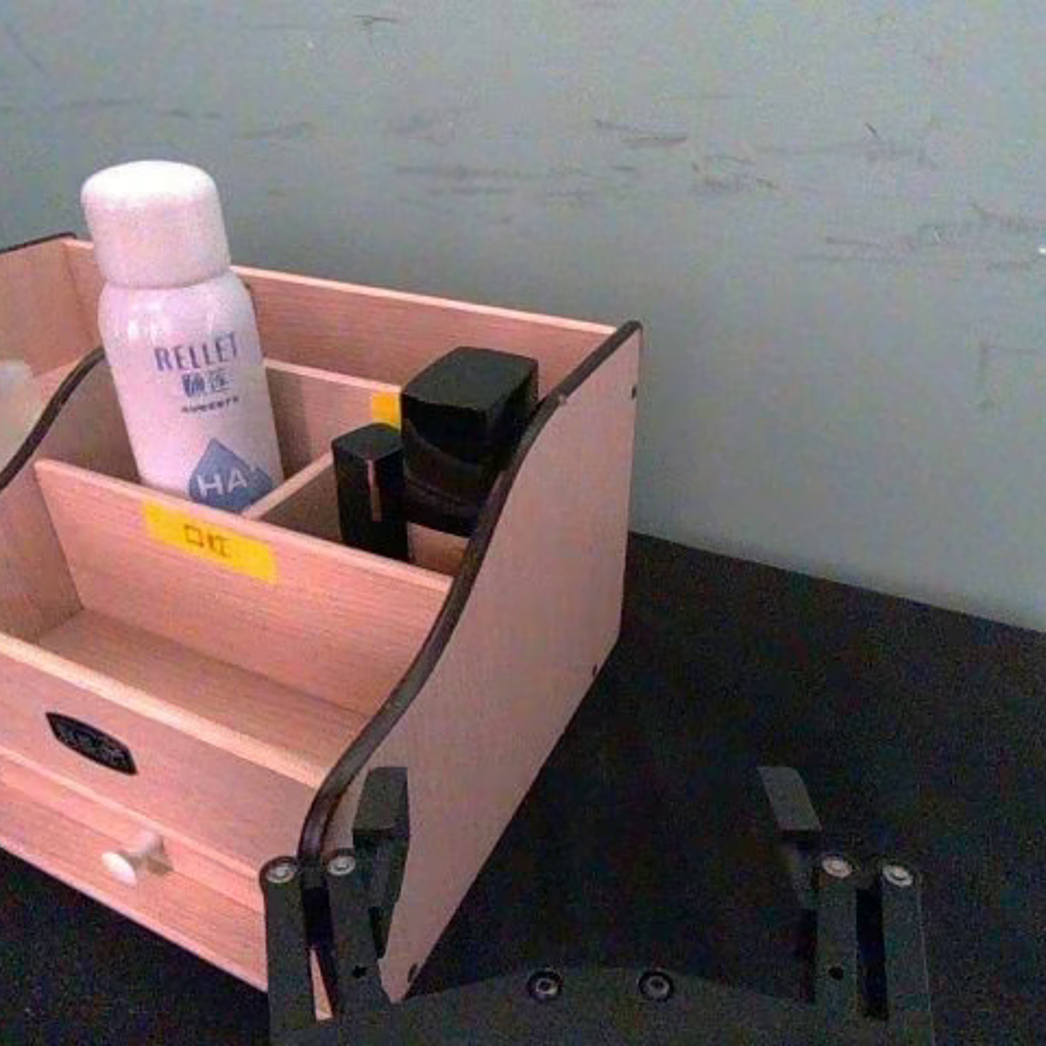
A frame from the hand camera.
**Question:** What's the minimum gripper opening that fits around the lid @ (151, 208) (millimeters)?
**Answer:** 34 mm

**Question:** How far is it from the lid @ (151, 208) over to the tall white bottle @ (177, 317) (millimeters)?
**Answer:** 29 mm

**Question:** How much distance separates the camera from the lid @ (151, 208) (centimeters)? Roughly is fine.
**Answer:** 22 cm

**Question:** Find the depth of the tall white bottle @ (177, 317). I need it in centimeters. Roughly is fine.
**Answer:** 24 cm

